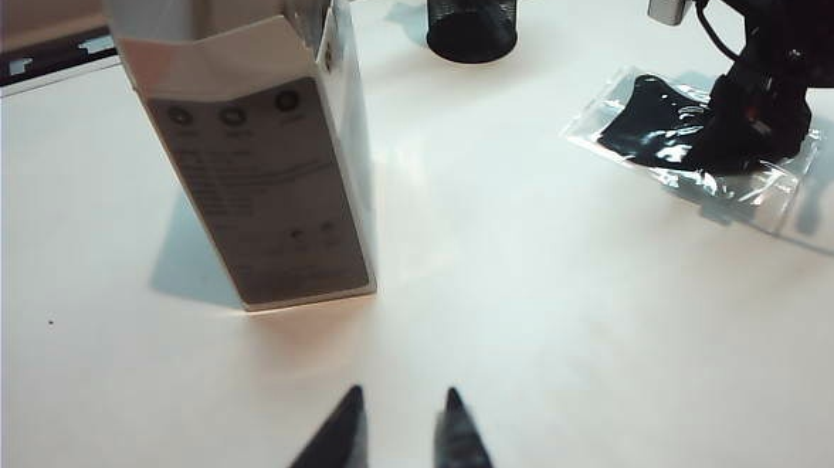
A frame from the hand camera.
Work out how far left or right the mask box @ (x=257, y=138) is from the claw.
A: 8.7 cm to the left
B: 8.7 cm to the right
A
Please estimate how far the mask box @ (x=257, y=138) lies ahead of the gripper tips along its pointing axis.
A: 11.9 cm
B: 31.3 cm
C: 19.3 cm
C
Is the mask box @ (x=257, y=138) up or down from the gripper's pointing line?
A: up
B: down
B
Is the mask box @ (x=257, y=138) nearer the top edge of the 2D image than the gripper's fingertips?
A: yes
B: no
A
